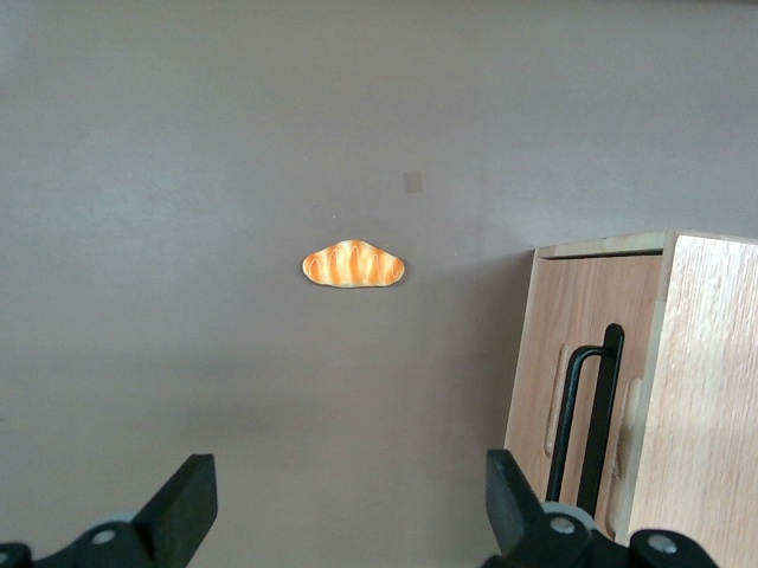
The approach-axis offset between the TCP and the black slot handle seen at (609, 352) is 203 mm.
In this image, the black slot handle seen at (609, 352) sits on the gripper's right.
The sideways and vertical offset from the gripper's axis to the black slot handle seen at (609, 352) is 197 mm right and 31 mm down.
